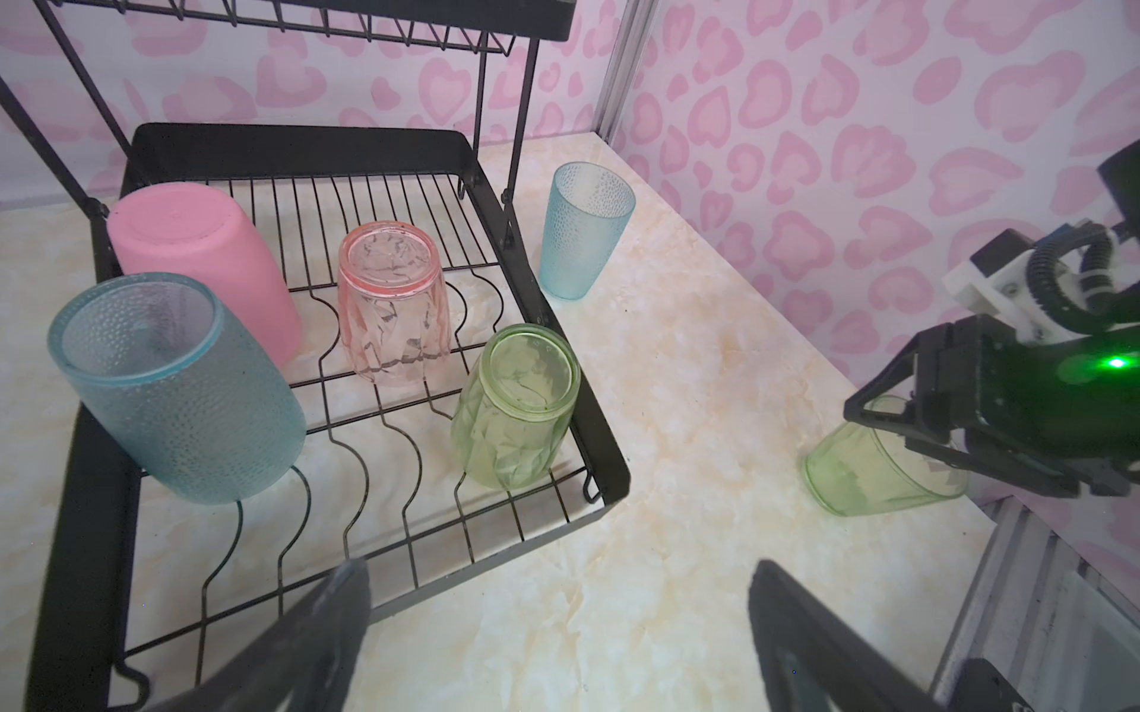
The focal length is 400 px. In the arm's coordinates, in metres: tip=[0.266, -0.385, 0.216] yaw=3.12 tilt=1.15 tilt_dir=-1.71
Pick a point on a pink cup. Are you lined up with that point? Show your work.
Pink cup: pixel (203, 247)
Where the gripper would land if lowered straight down: (468, 654)
Gap right in the image ≈ -0.174 m
Gap up in the image ≈ 0.162 m
Image right, in the arm's axes = (cos(yaw), sin(yaw)) = (cos(3.12), sin(3.12)) = (-1.000, 0.022)
Image up, in the arm's axes = (-sin(yaw), cos(yaw)) = (-0.022, -1.000)
Move = gap right × image right + gap up × image up = -0.174 × (-1.000, 0.022) + 0.162 × (-0.022, -1.000) = (0.170, -0.166) m
Target = tip + move = (0.266, -0.385) + (0.170, -0.166) = (0.436, -0.551) m
Length of the move = √(0.170² + (-0.166)²) = 0.238 m
Lined up (within 0.02 m)? 0.238 ≥ 0.02, so no
